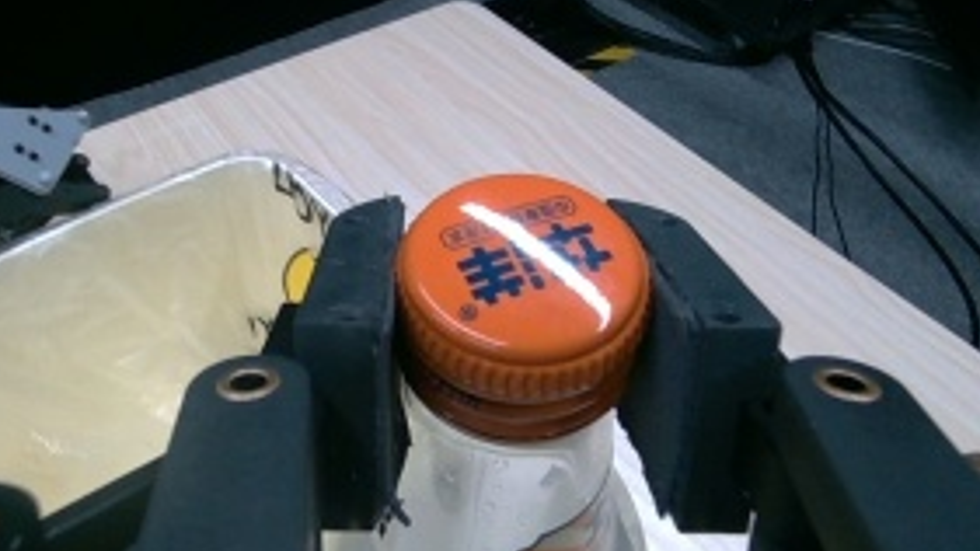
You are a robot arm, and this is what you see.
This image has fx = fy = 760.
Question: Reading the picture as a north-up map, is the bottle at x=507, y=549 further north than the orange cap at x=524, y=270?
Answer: no

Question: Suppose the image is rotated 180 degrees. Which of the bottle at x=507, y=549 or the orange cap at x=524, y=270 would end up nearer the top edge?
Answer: the bottle

